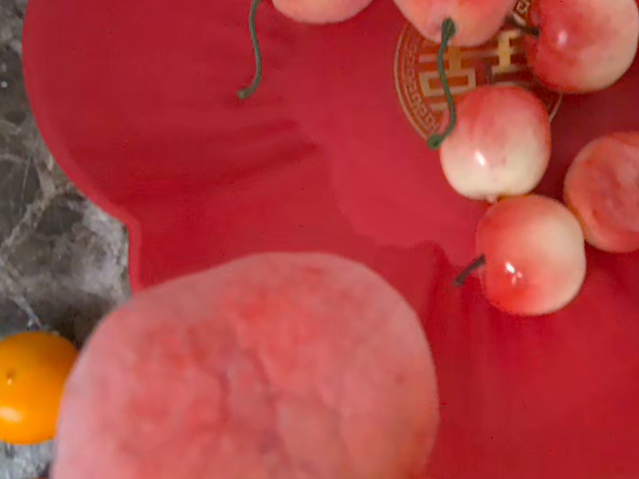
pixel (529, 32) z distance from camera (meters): 0.185
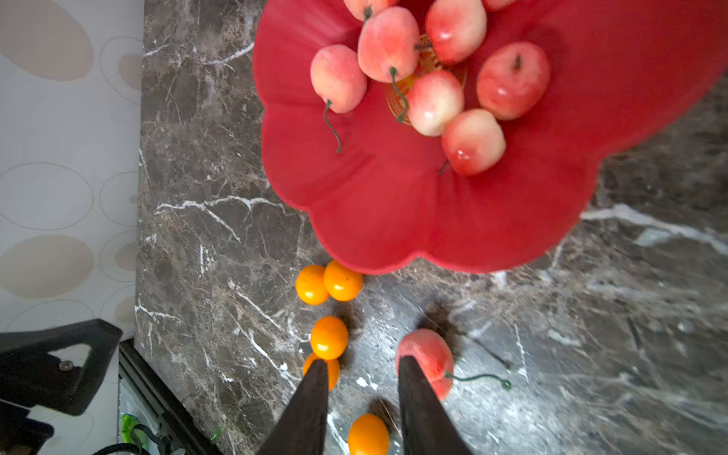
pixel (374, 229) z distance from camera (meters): 0.179
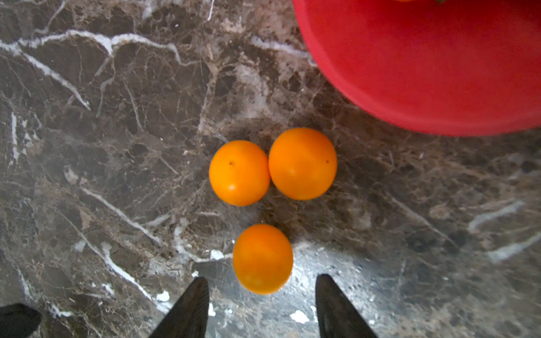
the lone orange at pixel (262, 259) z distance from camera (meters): 0.103
